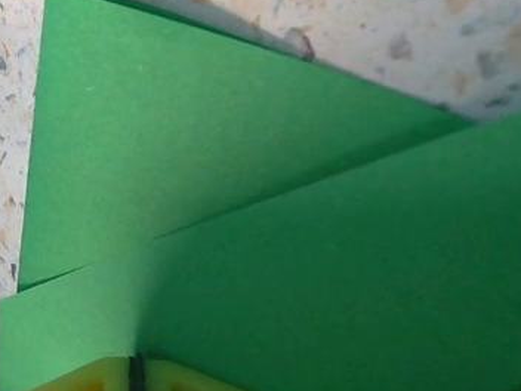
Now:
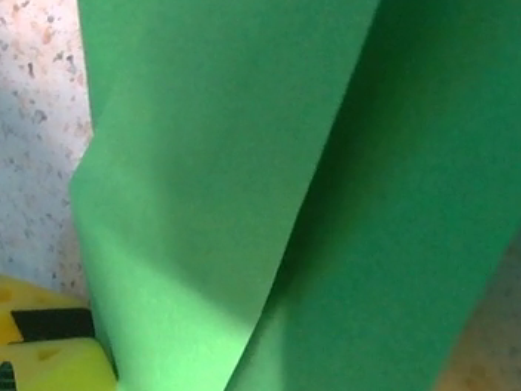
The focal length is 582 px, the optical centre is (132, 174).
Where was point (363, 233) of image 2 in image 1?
moved
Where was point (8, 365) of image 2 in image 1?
on the gripper
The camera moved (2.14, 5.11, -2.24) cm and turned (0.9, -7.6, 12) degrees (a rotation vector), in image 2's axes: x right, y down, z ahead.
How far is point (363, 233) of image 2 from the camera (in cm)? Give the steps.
Match in image 1: it moved, so can't triangulate
Depth ≈ 7.9 cm
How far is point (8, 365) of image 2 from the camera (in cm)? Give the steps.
Match in image 1: it moves with the camera, so can't triangulate
Depth ≈ 8.9 cm
